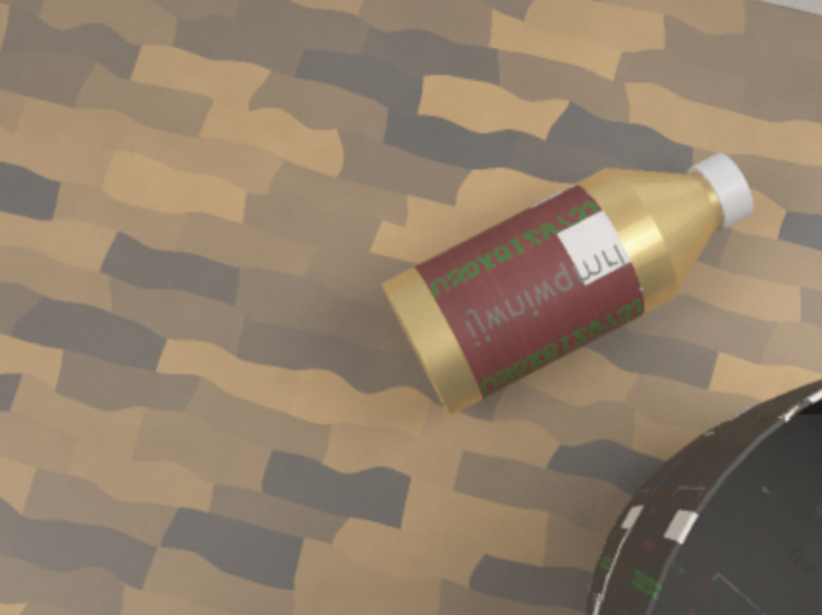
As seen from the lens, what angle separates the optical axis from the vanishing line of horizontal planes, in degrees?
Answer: 81 deg
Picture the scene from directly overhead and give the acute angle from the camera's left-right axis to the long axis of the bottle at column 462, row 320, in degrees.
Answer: 27 deg
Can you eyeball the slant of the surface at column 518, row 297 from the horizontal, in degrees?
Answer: 8 deg
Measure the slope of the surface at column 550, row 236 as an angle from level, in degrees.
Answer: 23 deg
